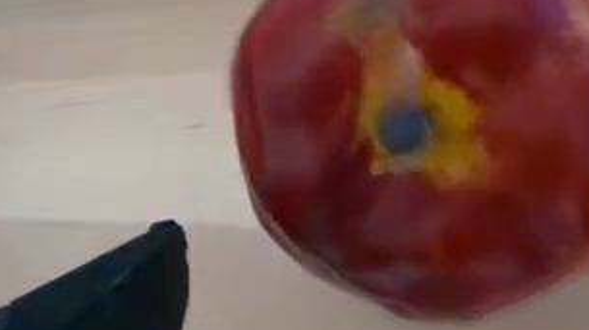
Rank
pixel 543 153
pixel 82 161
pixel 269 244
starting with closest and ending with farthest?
pixel 543 153 < pixel 269 244 < pixel 82 161

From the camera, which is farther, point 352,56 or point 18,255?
point 18,255

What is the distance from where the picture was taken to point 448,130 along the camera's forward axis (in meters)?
0.089

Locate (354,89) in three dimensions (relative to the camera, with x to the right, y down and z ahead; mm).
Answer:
(9, -11, 93)

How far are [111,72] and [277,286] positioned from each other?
3.49 inches

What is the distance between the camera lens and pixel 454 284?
0.093m

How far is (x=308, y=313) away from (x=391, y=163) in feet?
0.321

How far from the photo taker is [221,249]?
0.191m

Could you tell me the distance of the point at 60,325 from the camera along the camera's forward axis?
0.071 metres

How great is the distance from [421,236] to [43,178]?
0.163 metres

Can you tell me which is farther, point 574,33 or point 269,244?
point 269,244

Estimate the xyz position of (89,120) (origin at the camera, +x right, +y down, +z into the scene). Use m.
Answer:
(-0.066, -0.015, 0.212)

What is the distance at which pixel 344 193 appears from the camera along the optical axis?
0.095 meters

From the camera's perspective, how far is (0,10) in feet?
0.748

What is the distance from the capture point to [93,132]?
21.1cm

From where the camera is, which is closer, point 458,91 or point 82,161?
point 458,91

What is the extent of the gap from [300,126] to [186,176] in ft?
0.345

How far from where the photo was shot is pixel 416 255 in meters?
0.092

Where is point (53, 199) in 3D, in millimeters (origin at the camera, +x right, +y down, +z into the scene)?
(-80, 11, 217)

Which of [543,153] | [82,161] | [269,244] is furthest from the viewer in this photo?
[82,161]

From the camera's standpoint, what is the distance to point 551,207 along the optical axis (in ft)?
0.290

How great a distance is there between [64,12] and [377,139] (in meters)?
0.160
